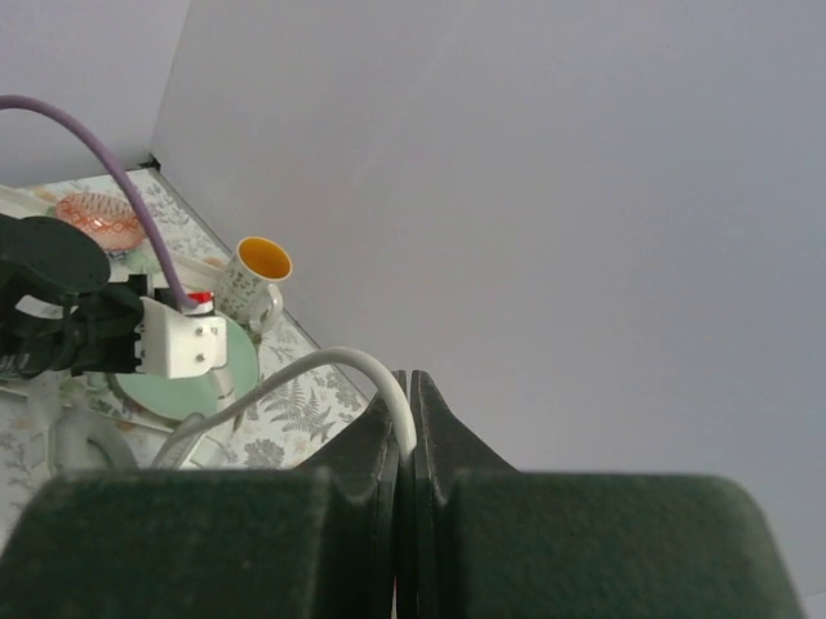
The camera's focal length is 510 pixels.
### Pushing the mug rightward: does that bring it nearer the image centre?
yes

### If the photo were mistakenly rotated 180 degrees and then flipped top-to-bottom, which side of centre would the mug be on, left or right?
right

